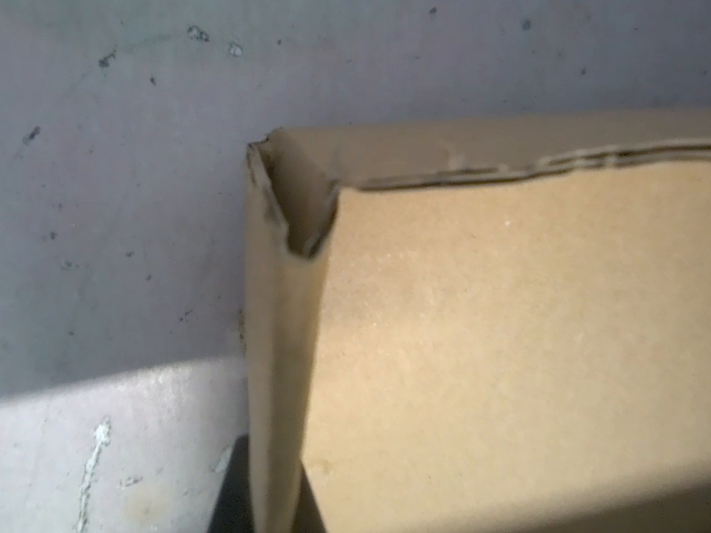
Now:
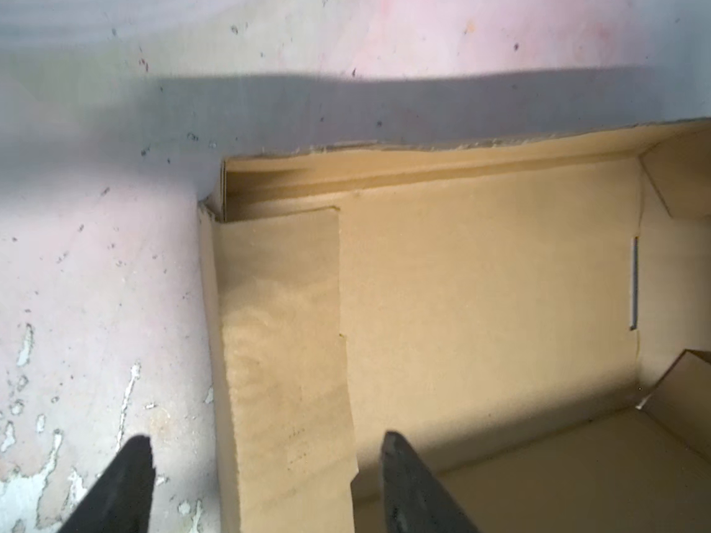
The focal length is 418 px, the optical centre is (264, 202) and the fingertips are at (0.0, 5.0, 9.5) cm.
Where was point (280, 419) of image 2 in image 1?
out of view
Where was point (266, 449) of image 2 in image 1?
out of view
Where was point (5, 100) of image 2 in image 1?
out of view
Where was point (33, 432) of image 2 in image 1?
out of view
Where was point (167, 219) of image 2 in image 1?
[153, 189]
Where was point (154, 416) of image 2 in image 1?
[135, 495]
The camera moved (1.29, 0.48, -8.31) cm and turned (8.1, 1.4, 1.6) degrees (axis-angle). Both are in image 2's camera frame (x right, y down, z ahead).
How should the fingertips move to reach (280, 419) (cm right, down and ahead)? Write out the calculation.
Same point in image 1: out of view, so can't triangulate
Depth by eye ≈ 14.7 cm
Right of the camera ≈ 0.6 cm
Down from the camera ≈ 7.1 cm
From the fingertips = (right, down, depth) - fingertips = (0.6, 7.1, 14.7) - (0.0, 5.0, 9.5) = (0.6, 2.1, 5.2) cm
Between the fingers? no
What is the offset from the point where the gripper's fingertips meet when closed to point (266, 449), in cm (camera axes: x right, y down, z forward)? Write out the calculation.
Same point in image 1: out of view, so can't triangulate
Depth by eye ≈ 14.5 cm
Right of the camera ≈ 0.1 cm
Down from the camera ≈ 8.0 cm
From the fingertips = (right, down, depth) - fingertips = (0.1, 8.0, 14.5) - (0.0, 5.0, 9.5) = (0.1, 3.0, 5.0) cm
Between the fingers? no
